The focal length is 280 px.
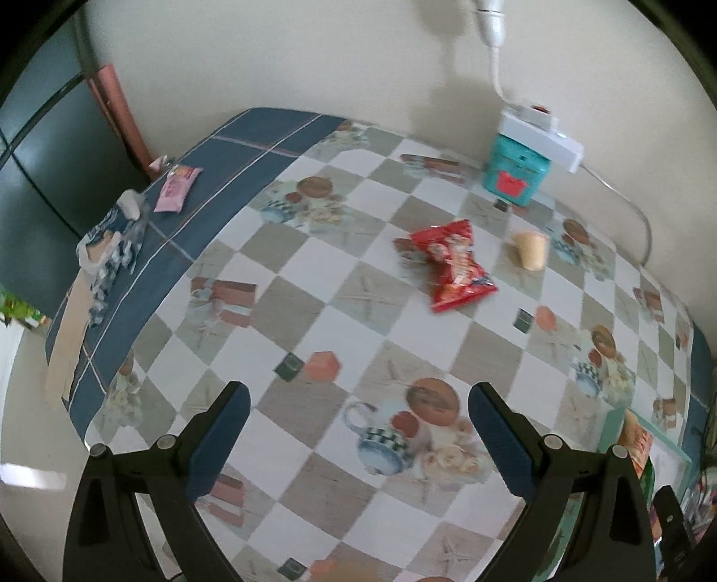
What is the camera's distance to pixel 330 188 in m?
0.342

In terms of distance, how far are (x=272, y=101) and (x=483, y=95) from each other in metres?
0.439

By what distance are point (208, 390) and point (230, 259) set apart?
0.152 metres

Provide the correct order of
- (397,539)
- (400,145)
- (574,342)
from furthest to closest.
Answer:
(400,145) > (574,342) > (397,539)

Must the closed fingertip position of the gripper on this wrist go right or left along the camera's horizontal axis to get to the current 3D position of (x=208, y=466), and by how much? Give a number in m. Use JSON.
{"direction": "left", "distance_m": 0.046}

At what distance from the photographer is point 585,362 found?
0.231m

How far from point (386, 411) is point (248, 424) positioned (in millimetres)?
127

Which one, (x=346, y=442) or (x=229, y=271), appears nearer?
(x=346, y=442)

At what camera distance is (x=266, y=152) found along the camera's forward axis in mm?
391

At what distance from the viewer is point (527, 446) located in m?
0.064

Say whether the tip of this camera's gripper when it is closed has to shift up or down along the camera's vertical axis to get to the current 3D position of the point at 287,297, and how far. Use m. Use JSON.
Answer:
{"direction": "up", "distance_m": 0.045}

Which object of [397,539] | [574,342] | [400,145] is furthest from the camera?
[400,145]

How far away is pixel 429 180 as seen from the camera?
0.347m

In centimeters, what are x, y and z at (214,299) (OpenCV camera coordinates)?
(-15.9, -0.9, 27.7)

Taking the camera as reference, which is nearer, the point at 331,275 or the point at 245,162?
the point at 331,275

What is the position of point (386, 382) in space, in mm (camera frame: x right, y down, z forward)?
(25, 66, 238)

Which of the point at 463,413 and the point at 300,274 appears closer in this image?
the point at 463,413

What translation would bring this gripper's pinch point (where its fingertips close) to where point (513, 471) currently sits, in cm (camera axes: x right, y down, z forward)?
(5.0, 1.7, -6.5)

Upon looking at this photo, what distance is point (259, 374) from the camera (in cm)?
24.3

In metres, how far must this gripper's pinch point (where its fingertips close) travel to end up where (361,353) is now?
0.120

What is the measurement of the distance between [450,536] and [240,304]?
1.019 feet

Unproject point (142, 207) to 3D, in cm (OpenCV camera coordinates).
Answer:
(-35.3, -16.6, 32.8)

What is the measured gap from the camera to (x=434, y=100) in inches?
12.78

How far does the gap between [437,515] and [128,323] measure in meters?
0.409

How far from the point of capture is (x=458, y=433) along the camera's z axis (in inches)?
8.48

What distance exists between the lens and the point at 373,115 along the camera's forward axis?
1.315ft
